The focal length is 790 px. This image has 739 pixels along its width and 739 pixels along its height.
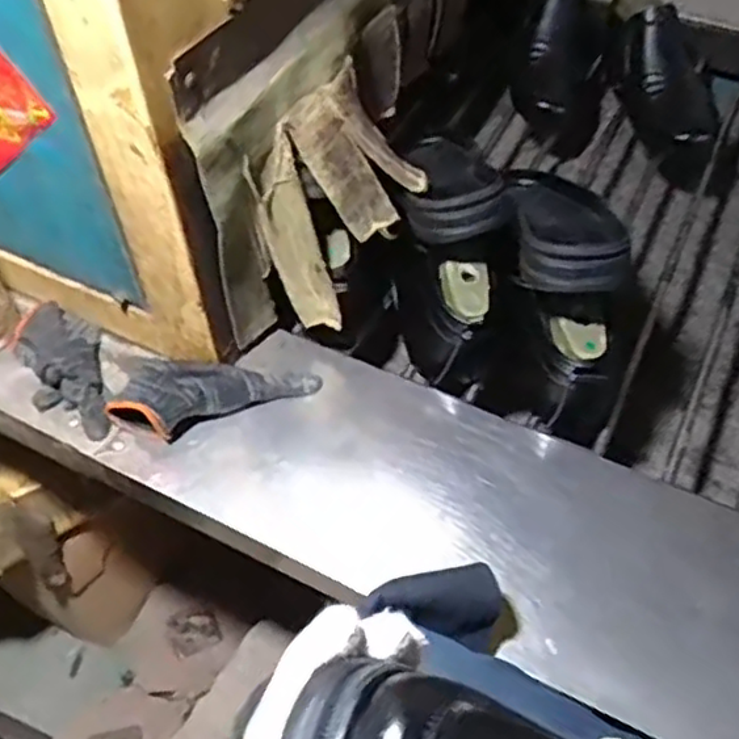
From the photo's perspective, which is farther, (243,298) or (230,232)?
(243,298)

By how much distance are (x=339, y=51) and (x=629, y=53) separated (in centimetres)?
52.8

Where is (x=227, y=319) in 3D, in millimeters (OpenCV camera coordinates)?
(-127, -44, 707)

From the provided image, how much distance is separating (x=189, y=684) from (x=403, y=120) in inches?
34.54

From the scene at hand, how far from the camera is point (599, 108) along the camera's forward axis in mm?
1175

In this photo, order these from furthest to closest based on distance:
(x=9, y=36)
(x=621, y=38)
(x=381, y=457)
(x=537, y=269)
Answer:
(x=621, y=38) → (x=381, y=457) → (x=537, y=269) → (x=9, y=36)

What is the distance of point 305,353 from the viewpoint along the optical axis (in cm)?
77.8

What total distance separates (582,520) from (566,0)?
2.515 feet

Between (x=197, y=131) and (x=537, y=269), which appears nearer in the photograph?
(x=197, y=131)

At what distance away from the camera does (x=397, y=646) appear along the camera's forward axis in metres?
0.296

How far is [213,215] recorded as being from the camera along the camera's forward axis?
2.046 feet

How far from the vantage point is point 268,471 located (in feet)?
2.292

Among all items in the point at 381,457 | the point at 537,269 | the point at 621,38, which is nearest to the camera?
the point at 537,269

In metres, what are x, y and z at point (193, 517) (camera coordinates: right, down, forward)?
(-0.153, 0.129, 0.686)

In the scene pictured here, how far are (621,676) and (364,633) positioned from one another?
370 millimetres

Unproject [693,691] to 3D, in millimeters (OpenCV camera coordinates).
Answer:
(237, 236, 579)

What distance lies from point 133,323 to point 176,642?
0.691 m

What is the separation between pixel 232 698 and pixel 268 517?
436mm

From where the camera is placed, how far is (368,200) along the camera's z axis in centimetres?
71.8

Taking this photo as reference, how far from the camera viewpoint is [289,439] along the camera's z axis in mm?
718

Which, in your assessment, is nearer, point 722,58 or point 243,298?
point 243,298

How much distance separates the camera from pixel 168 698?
3.914ft

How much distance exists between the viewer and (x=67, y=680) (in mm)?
1259
